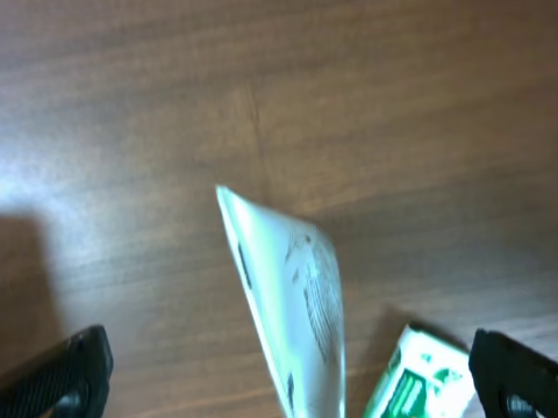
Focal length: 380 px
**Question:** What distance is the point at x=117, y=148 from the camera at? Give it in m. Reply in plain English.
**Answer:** Seen from the camera, the point at x=117, y=148 lies at a depth of 0.284m.

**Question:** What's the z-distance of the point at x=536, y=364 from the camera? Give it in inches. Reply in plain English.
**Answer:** Along the camera's viewing axis, the point at x=536, y=364 is 2.7in out.

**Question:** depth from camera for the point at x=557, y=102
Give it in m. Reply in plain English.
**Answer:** The point at x=557, y=102 lies at roughly 0.264m from the camera.

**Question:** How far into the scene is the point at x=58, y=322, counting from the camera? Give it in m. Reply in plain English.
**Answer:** The camera sees the point at x=58, y=322 at a depth of 0.287m.

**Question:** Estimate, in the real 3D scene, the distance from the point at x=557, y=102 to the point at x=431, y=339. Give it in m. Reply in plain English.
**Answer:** The distance from the point at x=557, y=102 to the point at x=431, y=339 is 0.196m.

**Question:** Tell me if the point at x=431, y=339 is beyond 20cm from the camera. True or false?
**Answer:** True.

